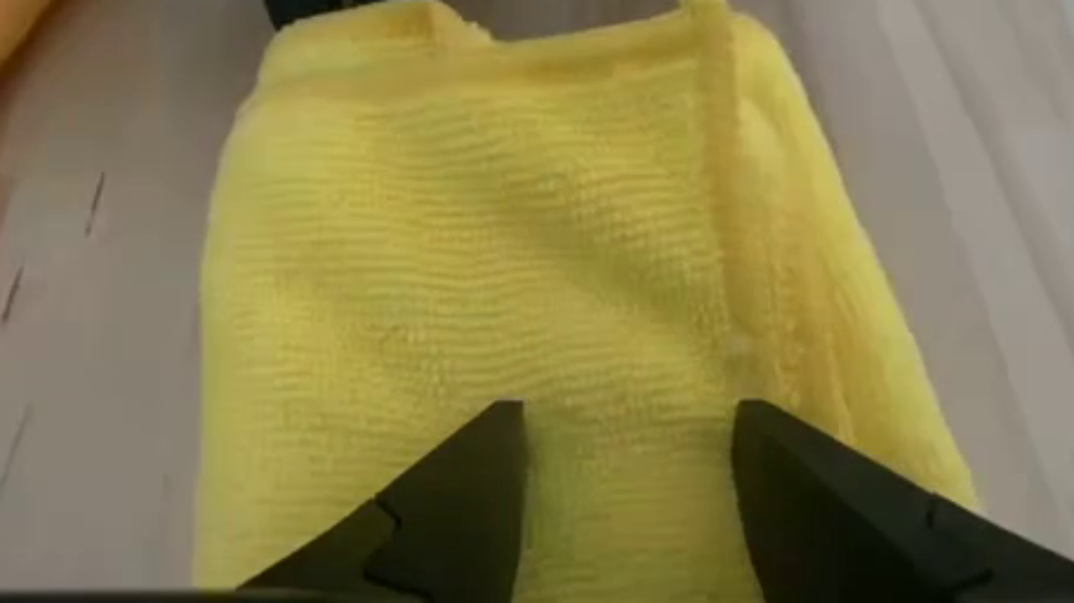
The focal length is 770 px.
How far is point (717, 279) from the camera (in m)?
0.112
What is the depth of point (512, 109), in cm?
11.7
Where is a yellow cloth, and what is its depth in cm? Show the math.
Position in the image: (535, 222)
Edge pixels: (206, 348), (915, 348)
Size in the image = 915 - 206 = 709 px
Physical size ≈ 10.6 cm
Depth = focal length × physical size / size in the image = 770 × 10.6 / 709 = 11.5 cm
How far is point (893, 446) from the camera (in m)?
0.109
